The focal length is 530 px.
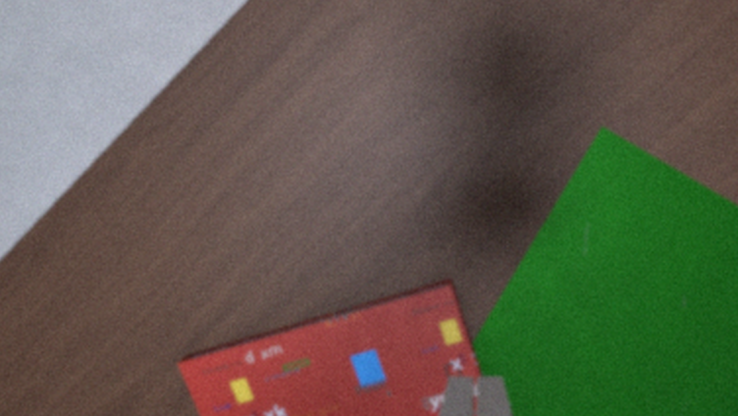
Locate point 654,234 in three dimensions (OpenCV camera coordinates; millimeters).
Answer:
(145, 13, 248)

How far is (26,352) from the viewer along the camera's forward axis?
322 millimetres

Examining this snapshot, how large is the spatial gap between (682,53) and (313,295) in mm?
221

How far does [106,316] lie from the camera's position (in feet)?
1.018

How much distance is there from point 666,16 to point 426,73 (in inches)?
4.60

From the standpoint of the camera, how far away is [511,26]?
0.246 metres

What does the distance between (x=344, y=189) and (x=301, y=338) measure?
0.261ft

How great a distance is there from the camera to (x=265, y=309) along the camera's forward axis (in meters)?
0.293

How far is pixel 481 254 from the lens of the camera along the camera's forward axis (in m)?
0.267

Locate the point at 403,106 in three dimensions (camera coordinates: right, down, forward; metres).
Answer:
(0.018, -0.049, 0.262)

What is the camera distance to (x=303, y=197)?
0.279 metres

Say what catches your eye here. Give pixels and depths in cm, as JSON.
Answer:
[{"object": "book", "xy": [330, 411], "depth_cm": 28.4}]

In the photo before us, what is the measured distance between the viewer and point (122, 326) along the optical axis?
1.016ft

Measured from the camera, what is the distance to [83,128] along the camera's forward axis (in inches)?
50.79
